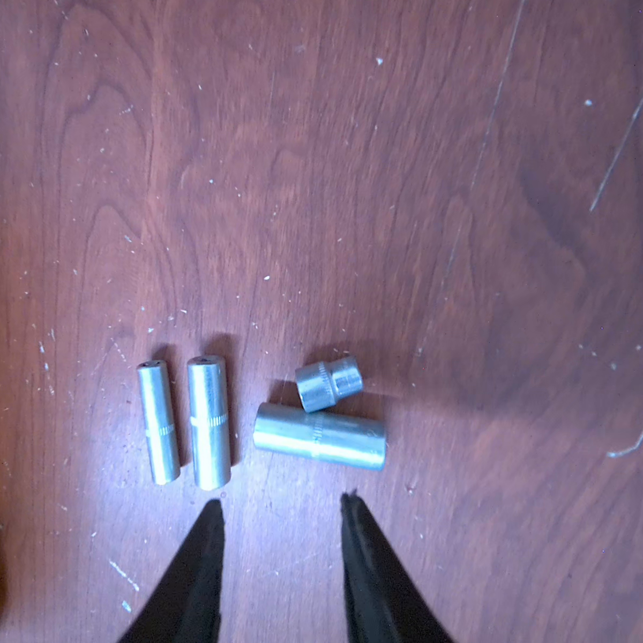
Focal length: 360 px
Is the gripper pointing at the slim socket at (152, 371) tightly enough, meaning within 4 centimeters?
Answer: no
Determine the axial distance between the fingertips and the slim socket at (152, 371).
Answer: Approx. 5.6 centimeters.
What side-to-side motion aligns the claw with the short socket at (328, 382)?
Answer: From here, 1.2 centimeters right.
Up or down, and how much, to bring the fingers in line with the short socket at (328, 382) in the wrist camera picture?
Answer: Estimate: 1.3 centimeters up.
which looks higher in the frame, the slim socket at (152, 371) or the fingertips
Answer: The slim socket at (152, 371) is higher in the frame.
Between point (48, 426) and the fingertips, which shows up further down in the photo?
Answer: The fingertips are further down in the photo.
